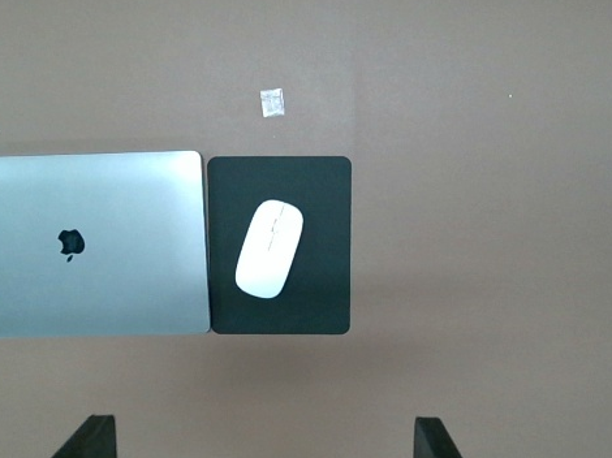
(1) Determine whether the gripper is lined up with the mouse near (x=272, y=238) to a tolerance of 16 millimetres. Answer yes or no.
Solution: No
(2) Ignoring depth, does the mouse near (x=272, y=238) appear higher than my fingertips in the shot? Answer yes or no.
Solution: Yes
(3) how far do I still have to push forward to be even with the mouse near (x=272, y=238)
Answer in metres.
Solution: 0.401 metres
